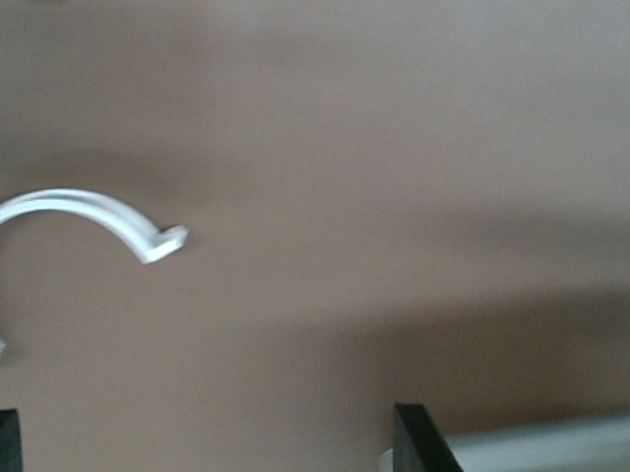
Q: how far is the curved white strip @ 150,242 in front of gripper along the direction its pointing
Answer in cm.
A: The curved white strip @ 150,242 is 28.3 centimeters ahead.
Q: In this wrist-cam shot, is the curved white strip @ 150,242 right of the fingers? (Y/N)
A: N
